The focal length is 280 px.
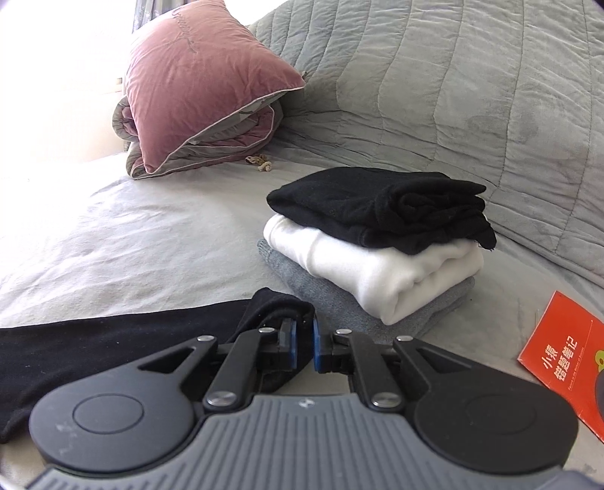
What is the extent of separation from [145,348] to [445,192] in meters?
0.270

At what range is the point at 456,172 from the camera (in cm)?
43.6

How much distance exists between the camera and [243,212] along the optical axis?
0.434m

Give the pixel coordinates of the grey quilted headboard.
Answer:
(472, 75)

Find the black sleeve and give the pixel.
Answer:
[124, 339]

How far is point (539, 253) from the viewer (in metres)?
0.310

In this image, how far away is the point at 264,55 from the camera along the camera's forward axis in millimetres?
506

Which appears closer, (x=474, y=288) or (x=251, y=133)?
(x=474, y=288)

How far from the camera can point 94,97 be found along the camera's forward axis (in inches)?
59.08

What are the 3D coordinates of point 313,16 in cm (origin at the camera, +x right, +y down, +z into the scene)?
(2.9, -78.7, 69.9)

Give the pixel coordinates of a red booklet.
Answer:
(558, 358)

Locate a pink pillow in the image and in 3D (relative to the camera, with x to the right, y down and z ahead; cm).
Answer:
[200, 79], at (-22.3, -36.7, 49.1)

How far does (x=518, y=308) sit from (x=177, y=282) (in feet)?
1.255

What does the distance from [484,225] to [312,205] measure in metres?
0.153

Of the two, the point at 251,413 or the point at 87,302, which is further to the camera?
the point at 87,302

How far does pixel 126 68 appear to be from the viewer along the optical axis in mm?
574

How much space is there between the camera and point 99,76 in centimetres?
149.2

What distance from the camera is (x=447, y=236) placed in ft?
0.633

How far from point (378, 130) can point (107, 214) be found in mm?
589

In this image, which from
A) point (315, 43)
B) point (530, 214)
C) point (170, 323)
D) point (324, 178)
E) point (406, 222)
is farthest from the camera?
point (315, 43)

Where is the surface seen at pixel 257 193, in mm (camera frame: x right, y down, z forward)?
(-88, -107, 513)
